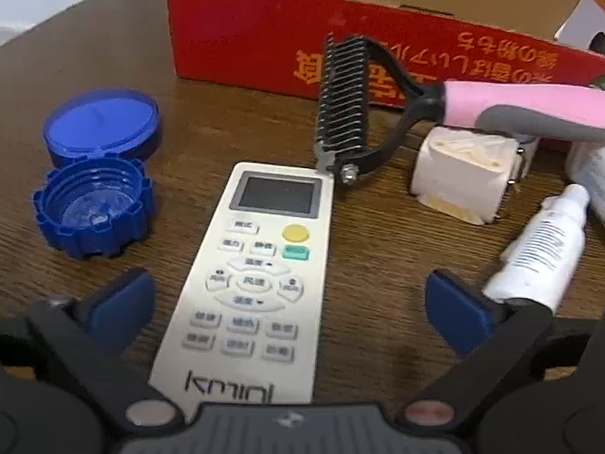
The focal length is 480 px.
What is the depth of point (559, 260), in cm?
15.8
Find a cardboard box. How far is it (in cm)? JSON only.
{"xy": [253, 8], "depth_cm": 26.8}
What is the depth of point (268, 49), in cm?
28.3
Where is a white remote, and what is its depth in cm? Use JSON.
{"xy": [243, 330], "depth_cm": 13.8}
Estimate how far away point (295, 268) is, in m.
0.17
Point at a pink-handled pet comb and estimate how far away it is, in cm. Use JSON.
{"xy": [562, 112], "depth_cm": 19.7}
